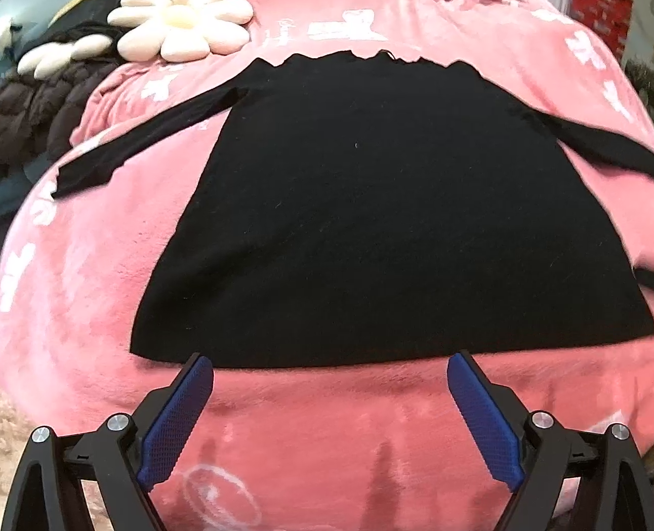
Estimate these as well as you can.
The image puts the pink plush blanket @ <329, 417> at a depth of 15.9 cm.
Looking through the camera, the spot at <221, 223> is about 22.3 cm away.
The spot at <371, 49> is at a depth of 57.6 cm.
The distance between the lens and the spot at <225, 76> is 50.9 cm.
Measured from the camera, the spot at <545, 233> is 21.2 cm away.
